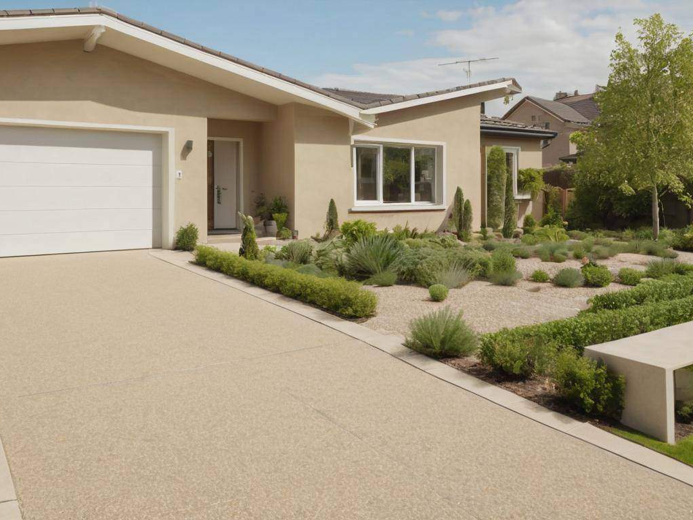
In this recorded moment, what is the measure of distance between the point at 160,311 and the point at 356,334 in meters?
2.68

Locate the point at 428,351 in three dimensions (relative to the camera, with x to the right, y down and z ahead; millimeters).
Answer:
(815, 921, 6866)

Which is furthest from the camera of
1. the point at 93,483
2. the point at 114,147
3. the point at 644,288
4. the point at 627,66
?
the point at 627,66

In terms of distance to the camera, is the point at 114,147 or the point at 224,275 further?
the point at 114,147

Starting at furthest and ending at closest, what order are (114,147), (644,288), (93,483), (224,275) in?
1. (114,147)
2. (224,275)
3. (644,288)
4. (93,483)

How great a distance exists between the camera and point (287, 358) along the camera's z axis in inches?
261

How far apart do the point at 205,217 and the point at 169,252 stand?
4.23 feet

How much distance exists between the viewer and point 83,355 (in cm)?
650

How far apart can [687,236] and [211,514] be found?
1593cm

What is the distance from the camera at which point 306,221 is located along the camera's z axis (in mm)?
16346

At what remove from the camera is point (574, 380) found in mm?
5544

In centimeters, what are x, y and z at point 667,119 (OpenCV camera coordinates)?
(817, -358, 1782)

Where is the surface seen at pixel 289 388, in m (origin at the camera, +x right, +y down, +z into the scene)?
(-0.48, 1.10, 5.73)

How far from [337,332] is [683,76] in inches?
561

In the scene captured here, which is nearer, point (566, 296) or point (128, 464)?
point (128, 464)

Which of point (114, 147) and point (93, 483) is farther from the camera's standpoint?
point (114, 147)

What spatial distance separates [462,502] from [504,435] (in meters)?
1.16

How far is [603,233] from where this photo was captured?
20264mm

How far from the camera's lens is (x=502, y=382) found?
244 inches

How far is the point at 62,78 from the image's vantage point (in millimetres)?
12856

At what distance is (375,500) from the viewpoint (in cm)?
391

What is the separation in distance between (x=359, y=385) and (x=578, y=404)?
1.78 m

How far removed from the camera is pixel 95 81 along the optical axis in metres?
13.2
